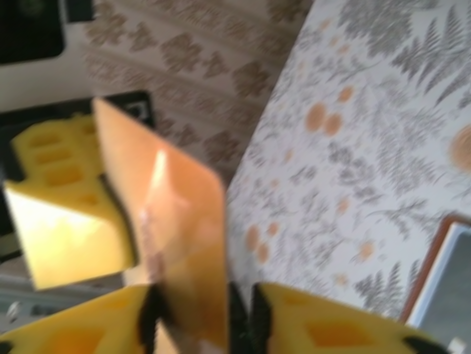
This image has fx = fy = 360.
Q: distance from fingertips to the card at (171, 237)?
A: 33 mm
